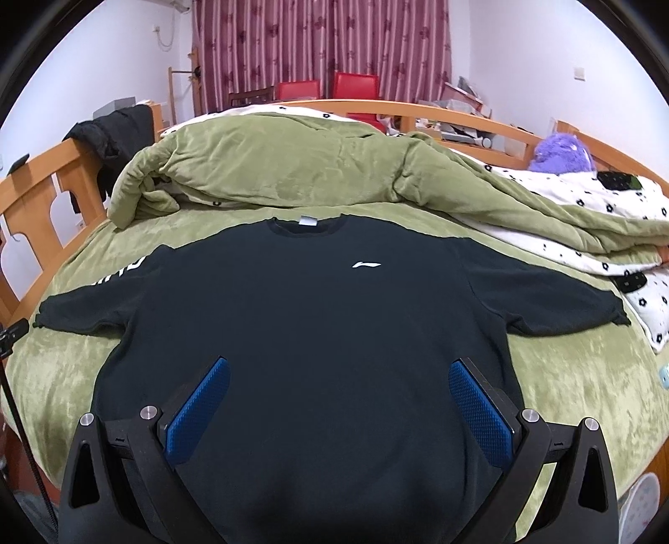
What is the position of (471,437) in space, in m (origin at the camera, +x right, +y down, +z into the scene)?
(0.135, 0.157, 0.206)

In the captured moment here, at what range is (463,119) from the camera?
2.710 feet

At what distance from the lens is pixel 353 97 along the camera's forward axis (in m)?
1.67

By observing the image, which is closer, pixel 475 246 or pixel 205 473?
pixel 205 473

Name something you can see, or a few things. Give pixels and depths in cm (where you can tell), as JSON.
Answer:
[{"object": "black long-sleeved sweatshirt", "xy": [325, 317], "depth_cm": 34.7}, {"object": "purple plush toy", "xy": [560, 154]}, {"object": "green bed sheet", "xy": [565, 376]}, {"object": "bunched green quilt", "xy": [293, 167], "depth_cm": 62.6}]

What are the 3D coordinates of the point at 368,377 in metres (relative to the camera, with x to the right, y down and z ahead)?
(0.032, 0.105, 0.280)

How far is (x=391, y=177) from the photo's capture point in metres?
0.61

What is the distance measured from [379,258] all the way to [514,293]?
25.1cm

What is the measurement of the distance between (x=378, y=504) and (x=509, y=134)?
133.6 cm

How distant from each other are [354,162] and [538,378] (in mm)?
636

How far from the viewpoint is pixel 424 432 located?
0.738 feet

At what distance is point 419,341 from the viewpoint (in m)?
0.32

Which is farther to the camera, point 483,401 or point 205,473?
point 205,473

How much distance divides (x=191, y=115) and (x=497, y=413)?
117.14 inches

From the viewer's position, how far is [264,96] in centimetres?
172.9

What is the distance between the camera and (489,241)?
0.52 m

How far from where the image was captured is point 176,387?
9.97 inches

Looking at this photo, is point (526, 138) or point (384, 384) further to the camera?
point (526, 138)
